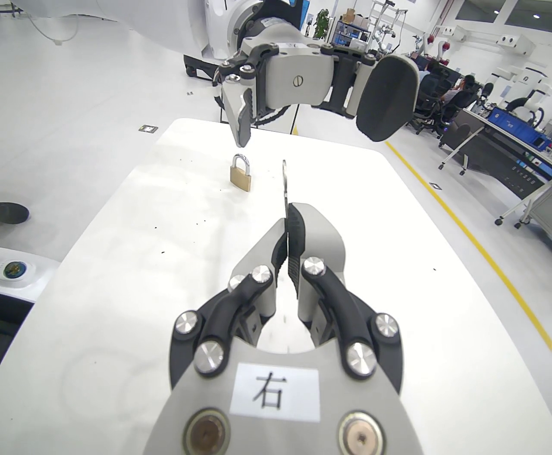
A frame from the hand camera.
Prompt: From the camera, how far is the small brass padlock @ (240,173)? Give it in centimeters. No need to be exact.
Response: Around 36 centimeters.

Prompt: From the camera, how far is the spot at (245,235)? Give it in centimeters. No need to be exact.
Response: Around 31 centimeters.

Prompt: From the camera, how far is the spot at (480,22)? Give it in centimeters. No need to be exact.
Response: Around 408 centimeters.

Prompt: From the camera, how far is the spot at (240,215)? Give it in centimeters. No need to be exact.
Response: Around 33 centimeters.

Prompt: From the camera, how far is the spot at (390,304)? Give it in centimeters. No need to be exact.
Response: Around 26 centimeters.

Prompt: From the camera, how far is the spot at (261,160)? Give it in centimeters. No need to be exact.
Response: Around 46 centimeters.

